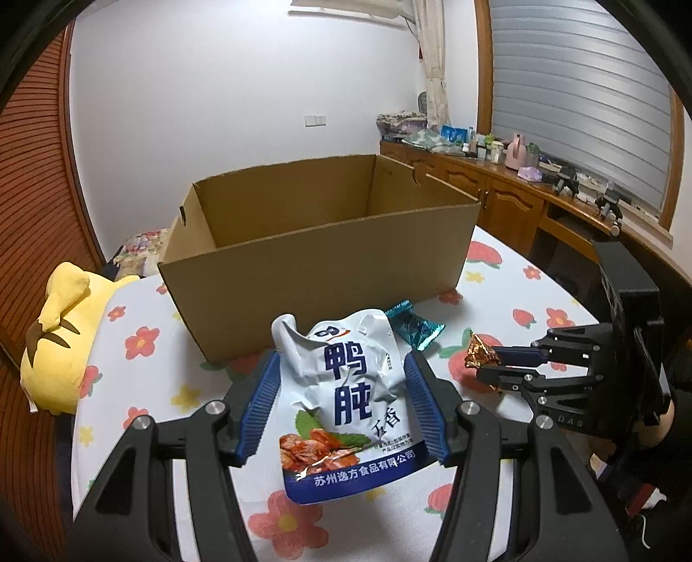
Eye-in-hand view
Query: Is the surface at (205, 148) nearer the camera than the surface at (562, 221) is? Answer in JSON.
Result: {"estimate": false}
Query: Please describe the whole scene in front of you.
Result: I'm looking at a table with a white, flower-and-strawberry patterned cloth, where an open box stands behind a snack pouch at my gripper's jaws. Another black gripper on the right is holding a small shiny gold item. Behind the table are a white wall, a wooden counter with assorted items on it, and a window with a closed blind.
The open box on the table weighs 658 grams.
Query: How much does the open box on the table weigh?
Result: 658 grams
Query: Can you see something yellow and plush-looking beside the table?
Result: Yes, on the left.
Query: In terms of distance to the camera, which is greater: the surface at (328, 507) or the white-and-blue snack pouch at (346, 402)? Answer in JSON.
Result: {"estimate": "surface at (328, 507)"}
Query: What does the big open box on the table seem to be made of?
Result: It seems to be made of brown cardboard.
